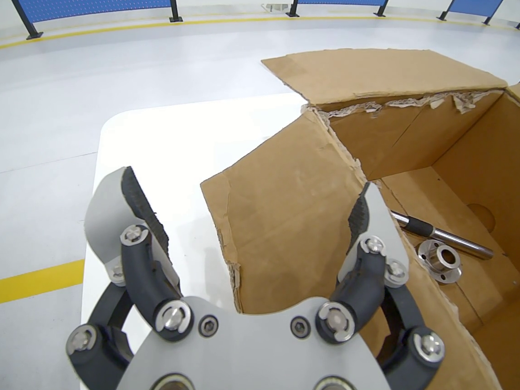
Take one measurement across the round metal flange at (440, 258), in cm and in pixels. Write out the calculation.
Physical size ≈ 5.7 cm
Endpoints: (427, 240), (456, 282)
Apparent size = sqrt((456 - 427)^2 + (282 - 240)^2) = 51 px
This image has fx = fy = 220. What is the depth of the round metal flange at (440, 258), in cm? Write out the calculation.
Distance from the camera = focal length * physical size / apparent size = 220 * 5.7 / 51 = 24.6 cm
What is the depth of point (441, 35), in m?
2.773
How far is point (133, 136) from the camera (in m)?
0.349
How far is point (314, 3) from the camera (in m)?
2.602
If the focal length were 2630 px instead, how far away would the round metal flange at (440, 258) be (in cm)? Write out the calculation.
Distance from the camera = focal length * physical size / apparent size = 2630 * 5.7 / 51 = 293.9 cm
